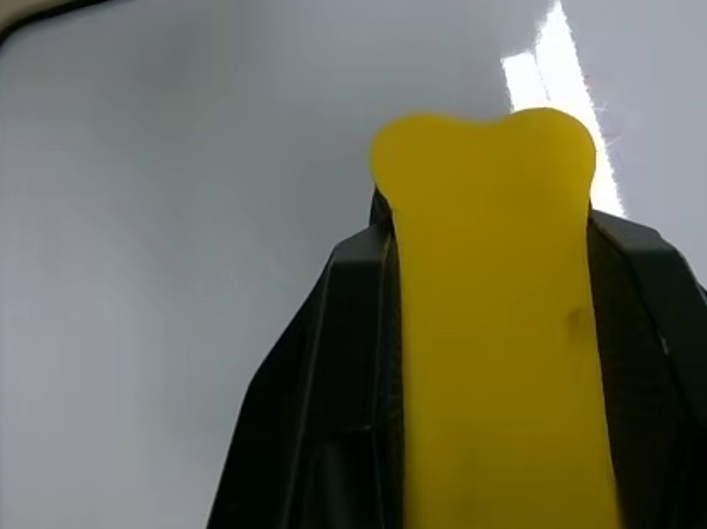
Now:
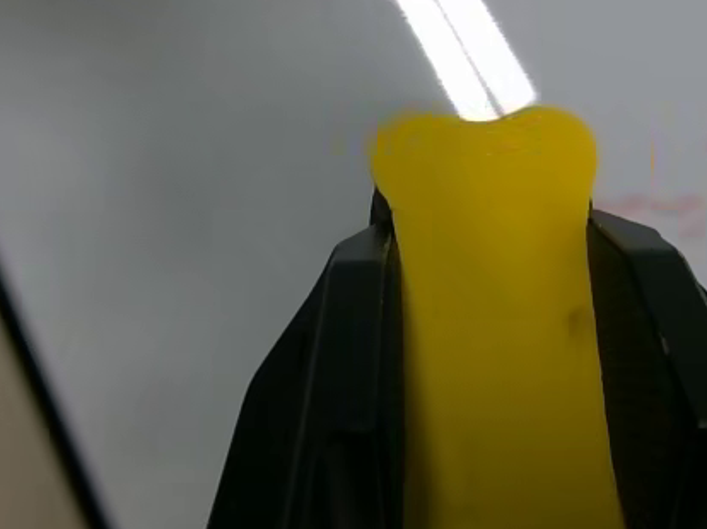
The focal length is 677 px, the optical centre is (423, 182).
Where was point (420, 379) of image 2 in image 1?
moved
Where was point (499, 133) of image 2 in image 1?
moved
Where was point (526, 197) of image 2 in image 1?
moved
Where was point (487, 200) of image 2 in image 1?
moved
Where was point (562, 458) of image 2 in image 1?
moved
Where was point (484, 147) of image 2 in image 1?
moved
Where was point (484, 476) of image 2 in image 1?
moved
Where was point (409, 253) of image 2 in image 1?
moved
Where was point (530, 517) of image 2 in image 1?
moved
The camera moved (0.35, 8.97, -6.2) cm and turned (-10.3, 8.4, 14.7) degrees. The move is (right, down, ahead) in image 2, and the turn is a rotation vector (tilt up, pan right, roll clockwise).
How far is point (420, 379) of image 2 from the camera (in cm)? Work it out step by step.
In image 1: it moved, so can't triangulate
Depth by eye ≈ 8.3 cm
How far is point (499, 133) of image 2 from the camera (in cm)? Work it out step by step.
In image 1: it moved, so can't triangulate
Depth by eye ≈ 9.6 cm
